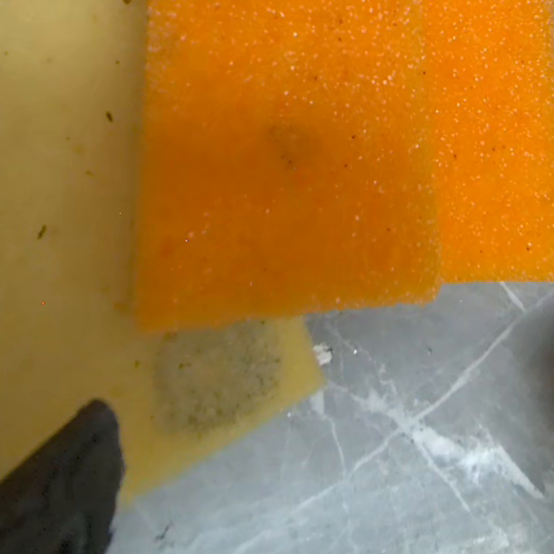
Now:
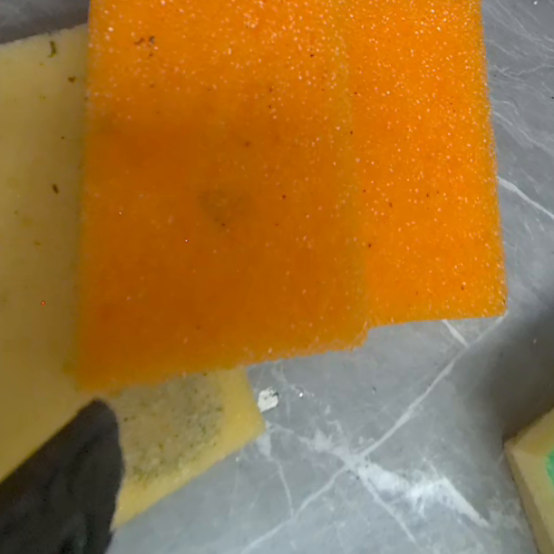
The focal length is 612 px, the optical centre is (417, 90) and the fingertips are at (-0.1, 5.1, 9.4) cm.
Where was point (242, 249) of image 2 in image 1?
[310, 189]
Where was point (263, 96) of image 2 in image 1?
[332, 28]
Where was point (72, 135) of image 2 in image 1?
[128, 60]
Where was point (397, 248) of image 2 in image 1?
[461, 203]
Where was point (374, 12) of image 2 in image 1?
out of view
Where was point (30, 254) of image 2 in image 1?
[82, 184]
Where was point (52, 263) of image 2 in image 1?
[105, 195]
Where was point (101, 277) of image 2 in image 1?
[161, 210]
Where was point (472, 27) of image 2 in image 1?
out of view
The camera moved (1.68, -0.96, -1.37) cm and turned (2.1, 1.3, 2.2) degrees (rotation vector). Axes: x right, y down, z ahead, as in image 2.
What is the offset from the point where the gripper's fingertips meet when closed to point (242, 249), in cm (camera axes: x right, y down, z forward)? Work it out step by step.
In image 1: (310, 189)
Lens distortion: small
With the camera's turn undone = (310, 189) rotated by (-2.1, -1.3, -2.2) degrees = (299, 217)
Disparity in x = 299 - 242 = 57 px
Pixels from centre = 299 - 417 = -118 px
Depth = (focal length · move right - pixels from centre · move ahead) / disparity = (612 · 1.68 - (-118) · (-1.37)) / 57 = (1028.16 - 161.66) / 57 = 866.5 / 57 = 15.2 cm
Right of the camera ≈ -4.3 cm
Down from the camera ≈ 3.7 cm
Offset = (right, down, depth) - fingertips = (-4.3, 3.7, 15.2) - (-0.1, 5.1, 9.4) = (-4.2, -1.4, 5.8) cm
If I closed now, would that point be between the fingertips? no
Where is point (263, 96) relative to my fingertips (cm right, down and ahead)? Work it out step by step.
In image 1: (332, 28)
Lens distortion: small
With the camera's turn undone = (332, 28) rotated by (-2.1, -1.3, -2.2) degrees = (316, 54)
Disparity in x = 316 - 263 = 53 px
Pixels from centre = 316 - 417 = -101 px
Depth = (focal length · move right - pixels from centre · move ahead) / disparity = (612 · 1.68 - (-101) · (-1.37)) / 53 = (1028.16 - 138.37) / 53 = 889.79 / 53 = 16.8 cm
Right of the camera = (x - centre x) · depth / focal length = (263 - 417) · 16.8 / 612 = -4.2 cm
Down from the camera = (y - centre y) · depth / focal length = (96 - 90) · 16.8 / 612 = 0.2 cm
Offset = (right, down, depth) - fingertips = (-4.2, 0.2, 16.8) - (-0.1, 5.1, 9.4) = (-4.1, -4.9, 7.4) cm
If I closed now, would that point be between the fingertips? no
